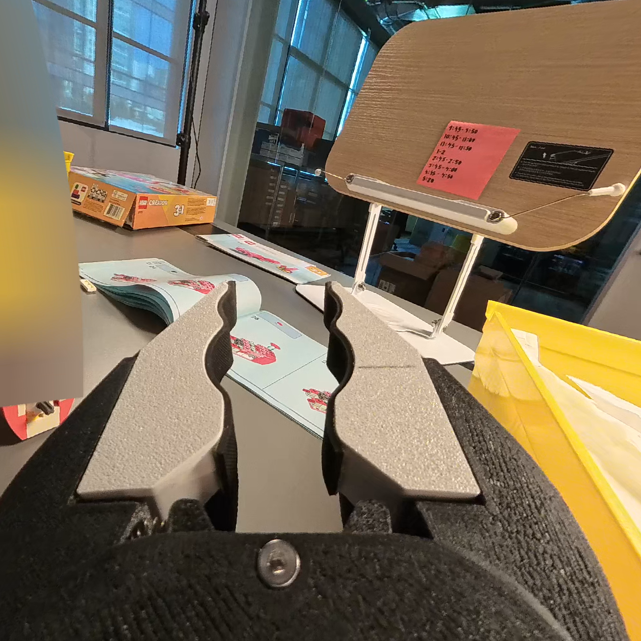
Pixel (276,279) sits 0.55 metres from the camera.
Of pixel (197,96) and pixel (486,457), the camera is closer to pixel (486,457).
Pixel (160,130) lies at roughly 3.26 metres from the camera.
